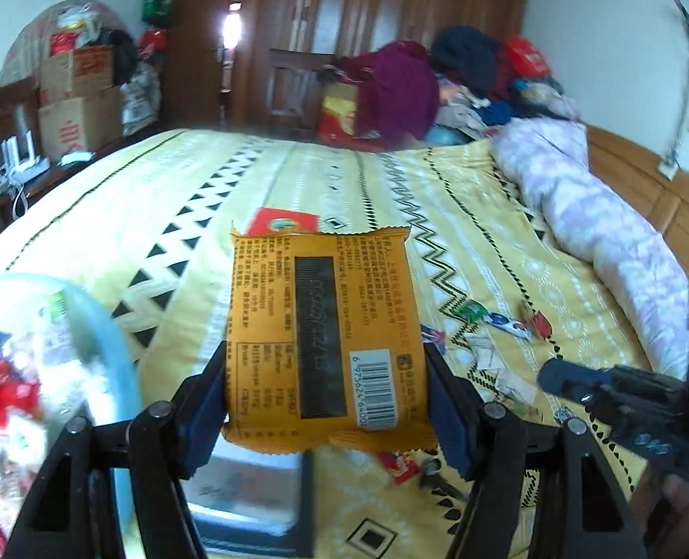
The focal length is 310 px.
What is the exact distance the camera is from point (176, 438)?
6.2cm

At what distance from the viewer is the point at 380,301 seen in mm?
108

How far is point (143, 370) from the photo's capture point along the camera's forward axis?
28.7cm

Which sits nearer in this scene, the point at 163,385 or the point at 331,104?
the point at 163,385

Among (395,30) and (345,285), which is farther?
(395,30)

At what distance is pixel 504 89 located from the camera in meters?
1.256

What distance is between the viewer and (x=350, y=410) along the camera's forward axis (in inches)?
3.51

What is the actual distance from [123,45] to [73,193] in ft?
4.992

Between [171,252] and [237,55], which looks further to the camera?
[237,55]

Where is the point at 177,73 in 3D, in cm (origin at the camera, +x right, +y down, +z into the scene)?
(-129.9, -165.0, 176.9)

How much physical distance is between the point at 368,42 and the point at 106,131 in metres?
1.637

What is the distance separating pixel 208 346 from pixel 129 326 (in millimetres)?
116

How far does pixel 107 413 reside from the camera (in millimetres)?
155

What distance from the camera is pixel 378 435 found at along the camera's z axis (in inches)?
3.46

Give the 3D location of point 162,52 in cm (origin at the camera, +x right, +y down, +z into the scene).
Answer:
(-142.9, -184.7, 163.4)

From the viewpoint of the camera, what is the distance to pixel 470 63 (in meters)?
1.255

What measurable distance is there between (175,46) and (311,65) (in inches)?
50.14

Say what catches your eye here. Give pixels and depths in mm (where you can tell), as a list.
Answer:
- orange snack packet [323,331]: 100 mm
- rolled quilt [603,216]
- grey tray [253,496]: 127 mm
- pale blue bowl [120,356]: 176 mm
- yellow bedspread [453,236]: 728 mm
